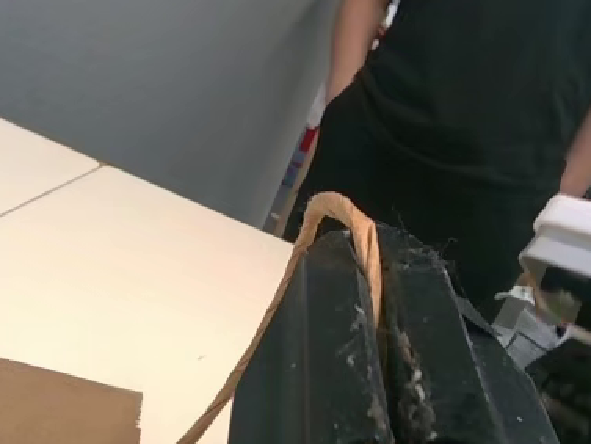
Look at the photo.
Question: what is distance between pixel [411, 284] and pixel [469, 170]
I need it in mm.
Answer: about 839 mm

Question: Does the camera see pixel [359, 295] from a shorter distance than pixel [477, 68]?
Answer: yep

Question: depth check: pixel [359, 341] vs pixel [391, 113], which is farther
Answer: pixel [391, 113]

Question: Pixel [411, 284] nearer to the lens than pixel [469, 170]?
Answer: yep

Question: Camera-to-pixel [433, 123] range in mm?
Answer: about 872 mm

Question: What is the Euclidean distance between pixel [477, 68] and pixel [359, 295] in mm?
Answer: about 843 mm

